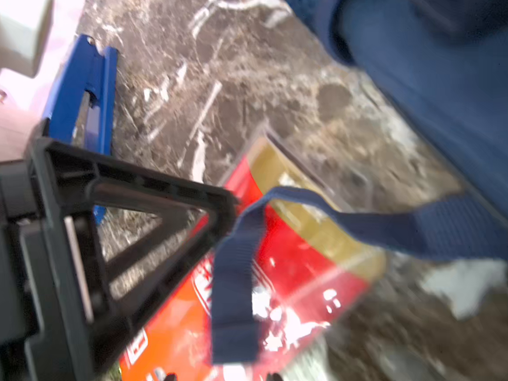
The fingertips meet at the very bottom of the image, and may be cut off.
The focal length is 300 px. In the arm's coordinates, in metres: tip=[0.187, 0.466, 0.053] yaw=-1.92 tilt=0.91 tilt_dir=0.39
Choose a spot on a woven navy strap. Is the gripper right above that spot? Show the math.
Woven navy strap: at (234, 282)
Going straight down, the gripper lands at: (289, 336)
Error right in the image ≈ -0.024 m
Error up in the image ≈ 0.021 m
Image right, in the arm's axes = (cos(yaw), sin(yaw)) = (cos(-1.92), sin(-1.92)) = (-0.342, -0.940)
Image up, in the arm's axes = (-sin(yaw), cos(yaw)) = (0.940, -0.342)
Move = error right × image right + error up × image up = -0.024 × (-0.342, -0.940) + 0.021 × (0.940, -0.342) = (0.028, 0.015) m
Goal = tip + move = (0.187, 0.466) + (0.028, 0.015) = (0.215, 0.481) m
Distance to move = √(0.028² + 0.015²) = 0.032 m
Lined up (within 0.02 m)? 0.032 ≥ 0.02, so no
